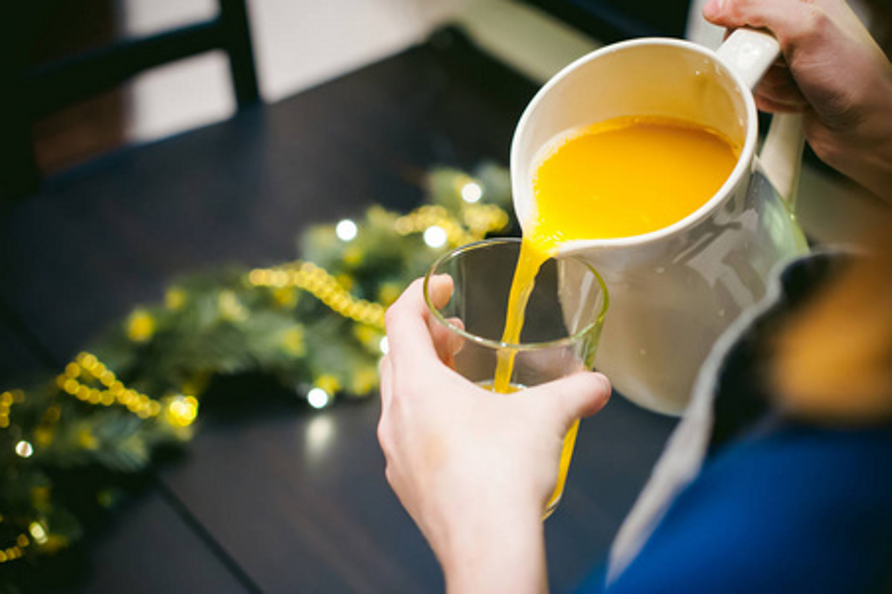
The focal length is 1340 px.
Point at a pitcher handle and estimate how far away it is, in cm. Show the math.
Position in the image: (784, 125)
Opposite edges: (744, 28), (794, 206)
Apparent size = √((794 - 744)² + (206 - 28)²) = 185 px
Actual size ≈ 9.2 cm
Depth = focal length · actual size / apparent size = 1340 · 9.2 / 185 = 66.6 cm
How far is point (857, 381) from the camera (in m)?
0.458
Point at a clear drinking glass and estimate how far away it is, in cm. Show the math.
Position in the image: (542, 327)
Opposite edges: (463, 246), (578, 426)
Apparent size = √((578 - 463)² + (426 - 246)²) = 214 px
Actual size ≈ 10.5 cm
Depth = focal length · actual size / apparent size = 1340 · 10.5 / 214 = 65.7 cm
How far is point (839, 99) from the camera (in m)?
0.716
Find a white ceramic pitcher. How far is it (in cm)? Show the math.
Position in the image: (693, 248)
Opposite edges: (673, 42), (681, 410)
Apparent size = √((681 - 673)² + (410 - 42)²) = 368 px
Actual size ≈ 17.1 cm
Depth = focal length · actual size / apparent size = 1340 · 17.1 / 368 = 62.3 cm
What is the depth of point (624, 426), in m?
0.897
